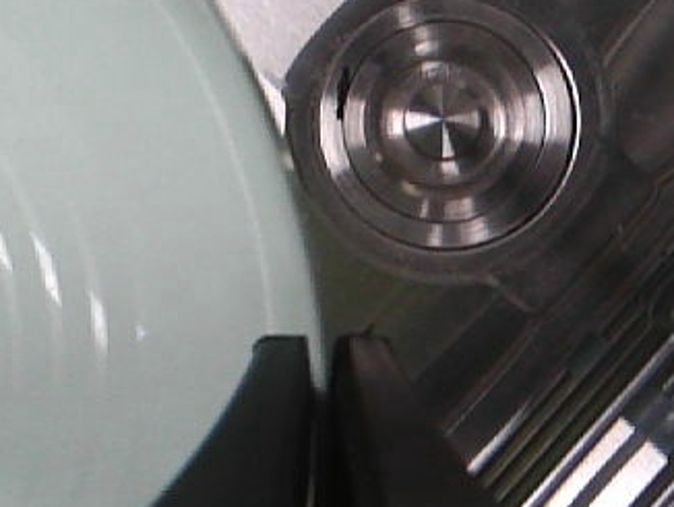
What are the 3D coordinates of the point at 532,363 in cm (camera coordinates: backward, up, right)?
(-42.2, -4.4, 8.0)

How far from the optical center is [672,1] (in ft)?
1.357

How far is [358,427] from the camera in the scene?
0.314ft

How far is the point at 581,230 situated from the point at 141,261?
30.6 cm

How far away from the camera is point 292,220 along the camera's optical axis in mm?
131

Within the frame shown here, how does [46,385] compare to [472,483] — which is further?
[46,385]

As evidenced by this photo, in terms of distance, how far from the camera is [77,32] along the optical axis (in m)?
0.136

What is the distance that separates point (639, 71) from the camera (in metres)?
0.416

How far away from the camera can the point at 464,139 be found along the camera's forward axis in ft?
1.418

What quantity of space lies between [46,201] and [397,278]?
29.6 cm

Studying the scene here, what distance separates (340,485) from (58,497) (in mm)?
67

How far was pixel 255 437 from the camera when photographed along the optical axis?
0.303ft

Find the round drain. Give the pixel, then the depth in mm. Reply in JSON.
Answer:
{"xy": [449, 125], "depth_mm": 433}

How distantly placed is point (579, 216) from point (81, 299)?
1.009 feet

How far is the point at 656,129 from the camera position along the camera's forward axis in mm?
416

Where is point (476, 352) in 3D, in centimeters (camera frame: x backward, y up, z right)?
(-42.4, -4.0, 5.7)

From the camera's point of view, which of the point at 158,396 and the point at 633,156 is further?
the point at 633,156
